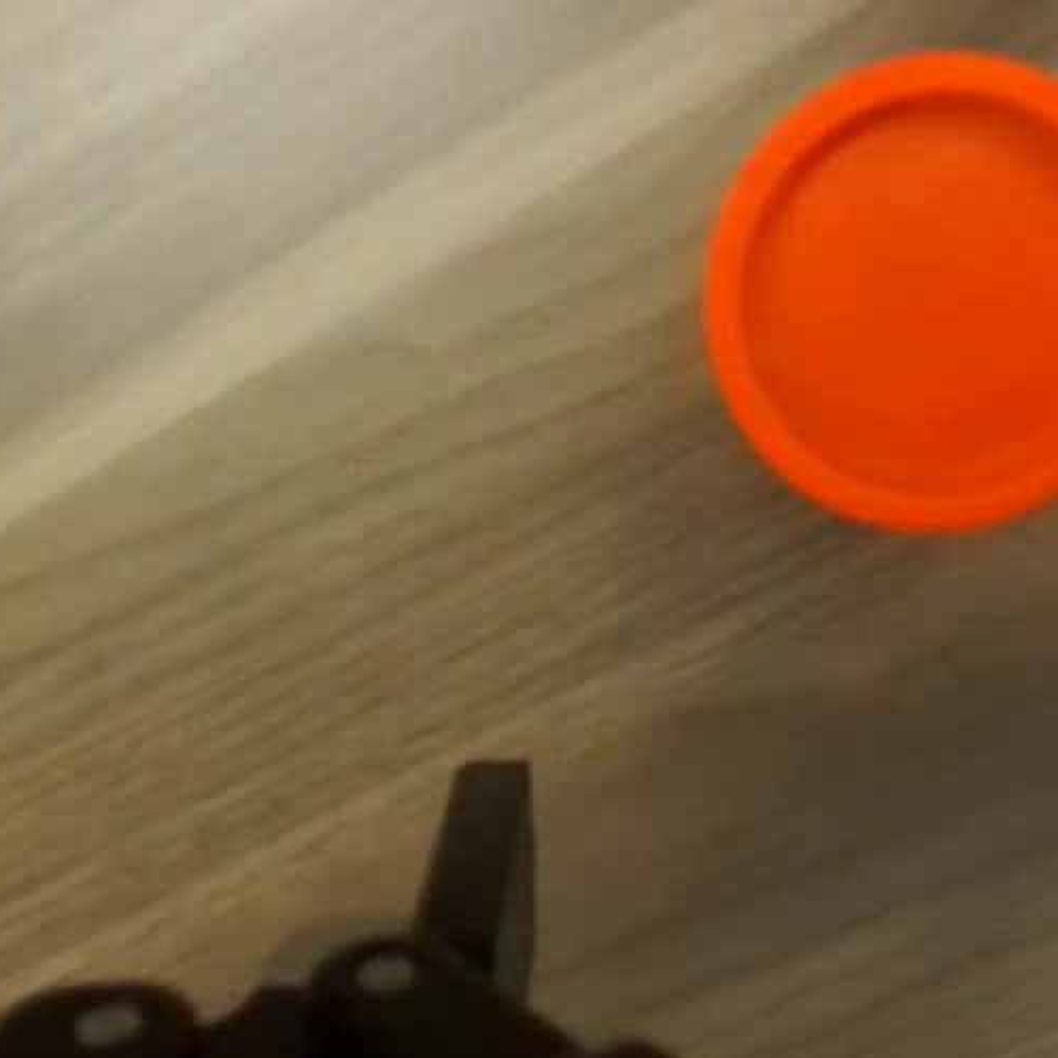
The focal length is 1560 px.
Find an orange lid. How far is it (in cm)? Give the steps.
Position in the image: (942, 296)
Opposite edges: (941, 52), (941, 532)
Size in pixels = 532 - 52 = 480 px
Physical size ≈ 5.1 cm
Depth = focal length × physical size / size in pixels = 1560 × 5.1 / 480 = 16.6 cm
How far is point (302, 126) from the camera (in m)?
0.220
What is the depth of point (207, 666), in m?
0.244
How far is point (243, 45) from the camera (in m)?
0.218
